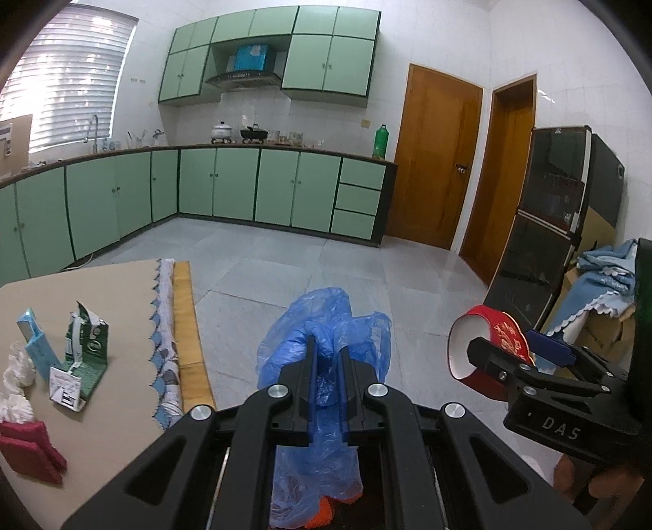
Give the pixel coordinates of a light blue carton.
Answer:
(34, 346)

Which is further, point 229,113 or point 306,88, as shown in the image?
point 229,113

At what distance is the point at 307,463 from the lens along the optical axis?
4.30 inches

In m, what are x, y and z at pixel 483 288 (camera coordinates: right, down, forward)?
(1.343, 0.091, 1.824)

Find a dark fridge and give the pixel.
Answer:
(549,228)

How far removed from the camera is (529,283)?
906mm

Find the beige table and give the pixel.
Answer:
(102, 293)

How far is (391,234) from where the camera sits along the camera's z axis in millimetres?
2638

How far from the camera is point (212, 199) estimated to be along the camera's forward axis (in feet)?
7.11

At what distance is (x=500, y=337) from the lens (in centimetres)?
14.9

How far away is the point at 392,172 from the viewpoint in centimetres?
188.6

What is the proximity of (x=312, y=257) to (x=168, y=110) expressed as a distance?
2.58m

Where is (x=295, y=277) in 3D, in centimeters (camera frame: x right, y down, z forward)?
(-18.8, 0.1, 150.0)

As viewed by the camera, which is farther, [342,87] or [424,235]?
[424,235]

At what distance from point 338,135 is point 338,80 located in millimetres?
637

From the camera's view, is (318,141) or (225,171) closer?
(225,171)

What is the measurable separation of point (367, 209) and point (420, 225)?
0.84m

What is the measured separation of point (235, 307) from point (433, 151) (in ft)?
7.79

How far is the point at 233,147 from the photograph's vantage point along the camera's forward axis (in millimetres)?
1932

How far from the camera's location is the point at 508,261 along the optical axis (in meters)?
1.09

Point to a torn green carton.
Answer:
(87, 351)

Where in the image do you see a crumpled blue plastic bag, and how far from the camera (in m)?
[322,325], 0.131 m
